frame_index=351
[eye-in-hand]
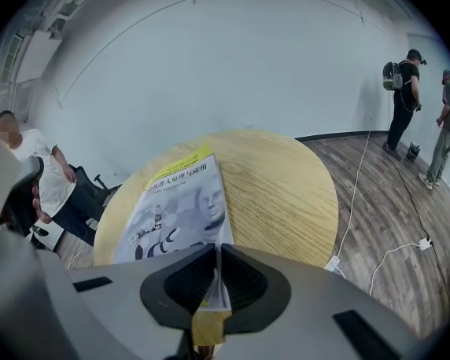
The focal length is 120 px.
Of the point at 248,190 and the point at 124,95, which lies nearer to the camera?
That would be the point at 248,190.
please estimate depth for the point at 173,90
114.1 cm, roughly.
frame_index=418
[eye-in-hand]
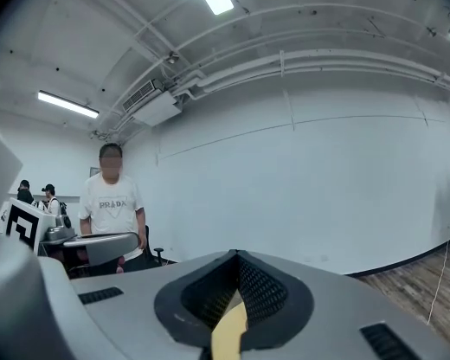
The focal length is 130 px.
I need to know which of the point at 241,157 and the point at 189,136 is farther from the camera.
It would be the point at 189,136.
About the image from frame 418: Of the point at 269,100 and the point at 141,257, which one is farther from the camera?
The point at 269,100 is deeper.
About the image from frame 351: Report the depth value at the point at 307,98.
122.7 cm or so.
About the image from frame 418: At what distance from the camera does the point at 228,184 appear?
It's about 186.6 cm away.
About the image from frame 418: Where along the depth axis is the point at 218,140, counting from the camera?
202.7 cm or so.
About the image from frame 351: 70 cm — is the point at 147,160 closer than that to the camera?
Nope
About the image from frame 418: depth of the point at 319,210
The depth is 129.9 cm.
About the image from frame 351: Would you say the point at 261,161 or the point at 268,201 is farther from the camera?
The point at 261,161 lies farther out.
